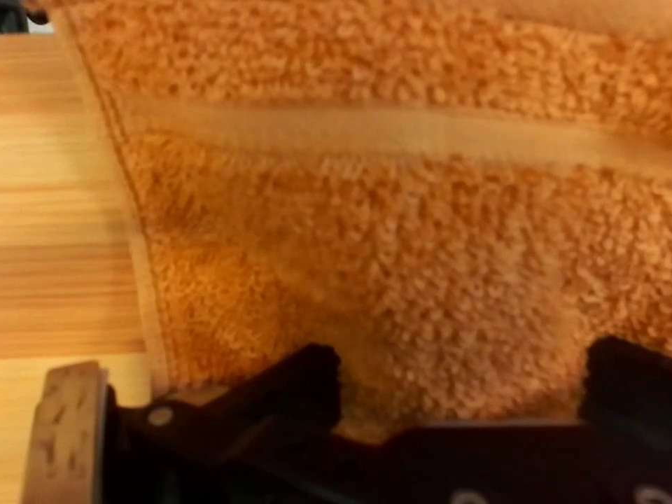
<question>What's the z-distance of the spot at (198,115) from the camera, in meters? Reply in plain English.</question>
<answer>Along the camera's viewing axis, the spot at (198,115) is 0.11 m out.</answer>
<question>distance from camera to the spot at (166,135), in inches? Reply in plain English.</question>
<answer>The spot at (166,135) has a depth from the camera of 4 in.</answer>
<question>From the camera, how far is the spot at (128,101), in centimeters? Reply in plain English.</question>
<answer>Relative to the camera, the spot at (128,101) sits at a depth of 11 cm.</answer>
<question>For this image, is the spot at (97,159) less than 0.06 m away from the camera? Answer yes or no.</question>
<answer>No.</answer>
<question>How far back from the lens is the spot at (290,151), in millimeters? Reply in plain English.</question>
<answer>The camera sees the spot at (290,151) at a depth of 107 mm.</answer>
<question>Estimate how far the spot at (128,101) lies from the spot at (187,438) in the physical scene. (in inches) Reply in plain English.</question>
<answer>The 3D distance between the spot at (187,438) and the spot at (128,101) comes to 3 in.</answer>
